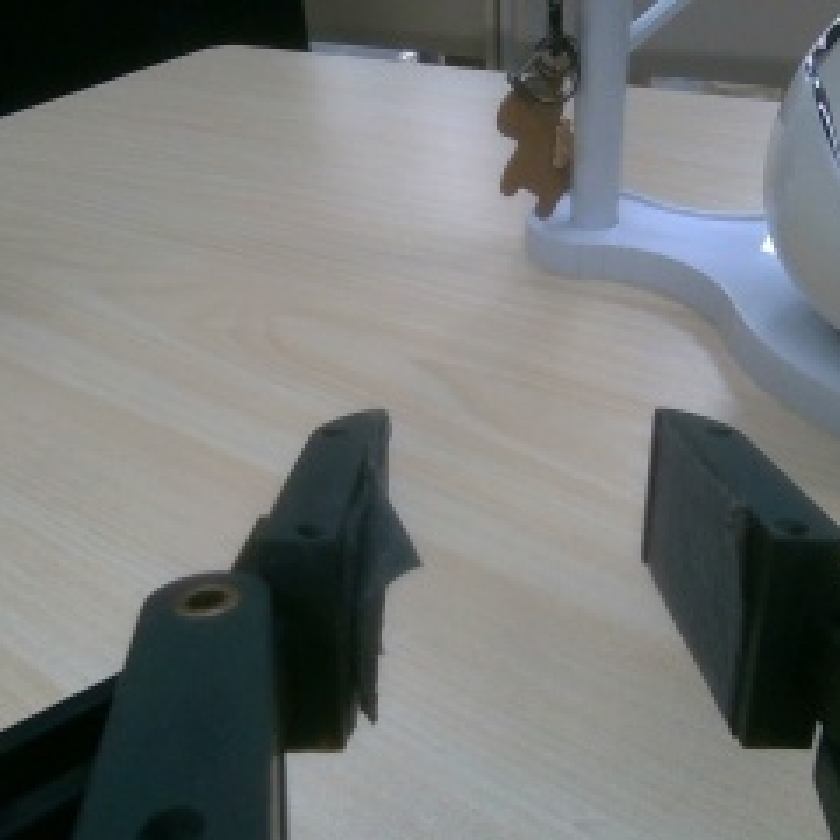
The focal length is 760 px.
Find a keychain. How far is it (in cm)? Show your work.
Position in the image: (547, 78)
Edges: (503, 104), (562, 109)
Size in pixels = √((562 − 503)² + (109 − 104)²) = 59 px
Real size ≈ 2.3 cm
Depth = focal length × real size ÷ size in pixels = 760 × 2.3 ÷ 59 = 29.6 cm
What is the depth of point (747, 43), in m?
1.38
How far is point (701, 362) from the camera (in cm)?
25.8
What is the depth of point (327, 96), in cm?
52.1
